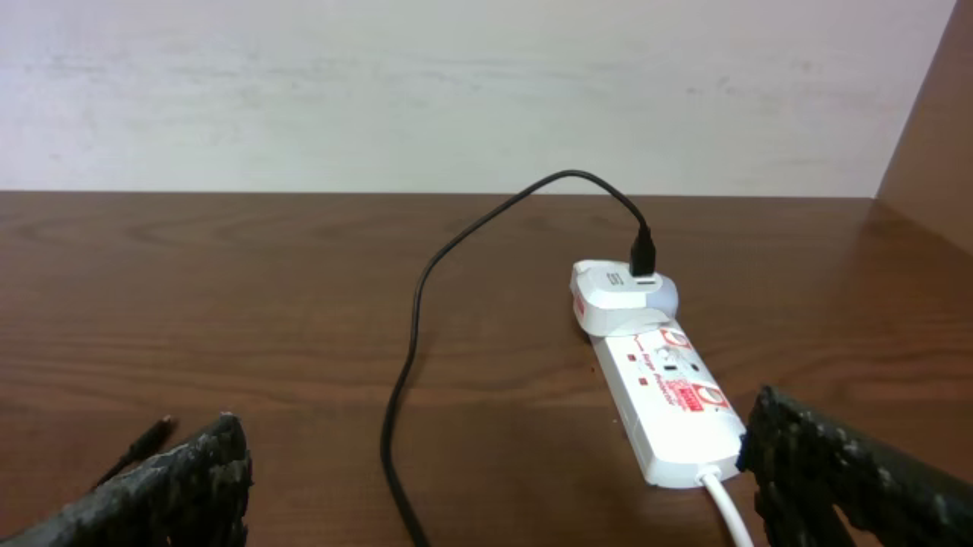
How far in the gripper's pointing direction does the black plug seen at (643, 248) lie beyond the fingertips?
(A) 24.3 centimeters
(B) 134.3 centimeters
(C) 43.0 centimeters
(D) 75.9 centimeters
(A)
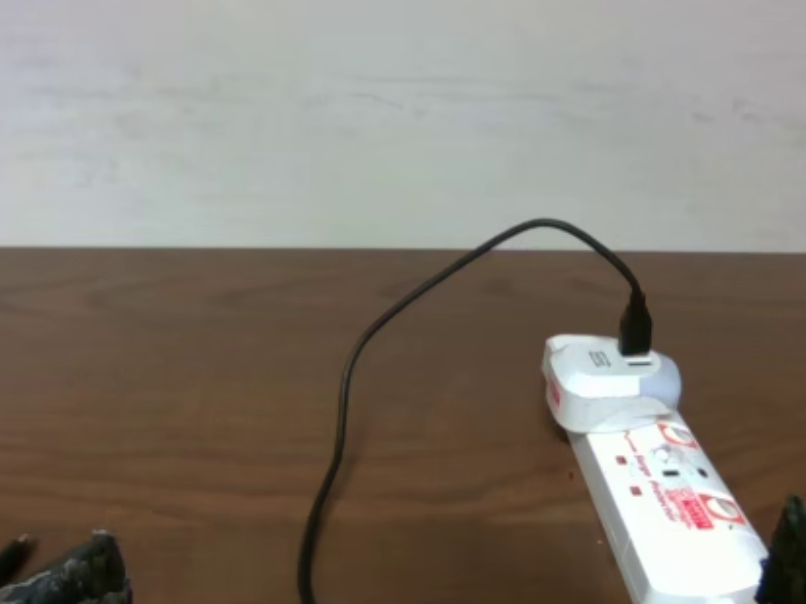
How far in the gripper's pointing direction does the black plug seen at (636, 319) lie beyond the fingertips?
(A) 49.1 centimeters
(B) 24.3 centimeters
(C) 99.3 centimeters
(B)
